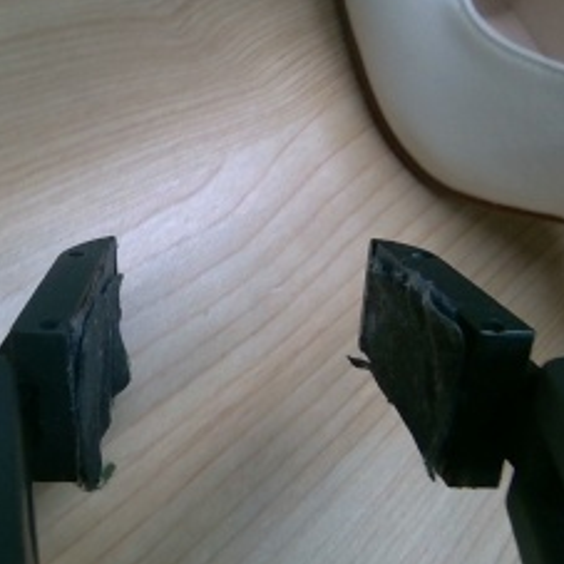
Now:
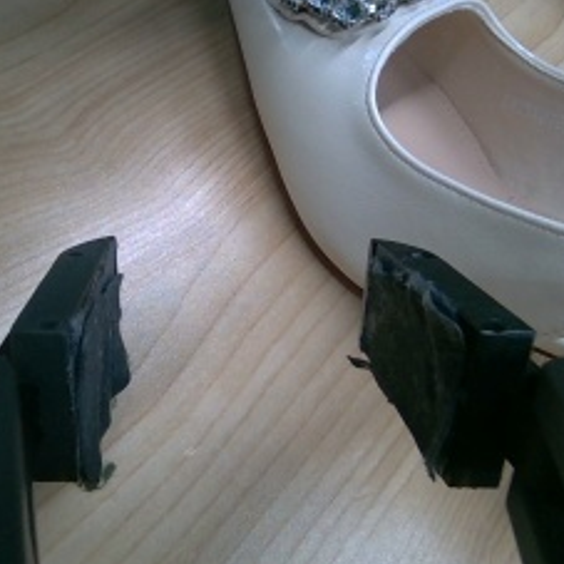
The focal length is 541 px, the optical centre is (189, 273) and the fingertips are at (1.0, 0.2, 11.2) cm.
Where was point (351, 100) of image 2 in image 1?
out of view
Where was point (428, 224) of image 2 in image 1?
[508, 100]
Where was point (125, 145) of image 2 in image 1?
[224, 33]
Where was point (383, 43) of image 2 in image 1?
out of view
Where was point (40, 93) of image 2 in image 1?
out of view
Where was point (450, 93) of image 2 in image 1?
[528, 18]
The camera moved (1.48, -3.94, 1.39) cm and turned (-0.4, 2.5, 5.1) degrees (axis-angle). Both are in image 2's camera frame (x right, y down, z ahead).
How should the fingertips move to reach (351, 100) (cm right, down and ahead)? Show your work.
Match in image 1: out of view, so can't triangulate
Estimated depth ≈ 13.0 cm
Right of the camera = (x − centre x) × depth / focal length = (351 − 189) × 13.0 / 541 = 3.9 cm
Down from the camera = (y − centre y) × depth / focal length = (100 − 273) × 13.0 / 541 = -4.2 cm
From the fingertips = (right, down, depth) − fingertips = (3.9, -4.2, 13.0) − (1.0, 0.2, 11.2) = (2.9, -4.4, 1.8) cm
Would closing now pinch that exact spot? no
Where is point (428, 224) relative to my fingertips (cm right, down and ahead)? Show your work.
Match in image 1: (508, 100)
Lens distortion: small
Corrected for the turn = (508, 100) rotated by (0.4, -2.5, -5.1) degrees = (461, 74)
Shift in y = 74 − 224 = -150 px
Pixels from centre = 74 − 273 = -199 px
Depth = (focal length × move down − pixels from centre × move ahead) / shift = (541 × (-3.94) − (-199) × 1.39) / (-150) = (-2131.54 − (-276.61)) / (-150) = -1854.93 / (-150) = 12.4 cm
Right of the camera = (x − centre x) × depth / focal length = (428 − 189) × 12.4 / 541 = 5.5 cm
Down from the camera = (y − centre y) × depth / focal length = (224 − 273) × 12.4 / 541 = -1.1 cm
From the fingertips = (right, down, depth) − fingertips = (5.5, -1.1, 12.4) − (1.0, 0.2, 11.2) = (4.5, -1.3, 1.2) cm
Would closing now pinch that exact spot? maybe
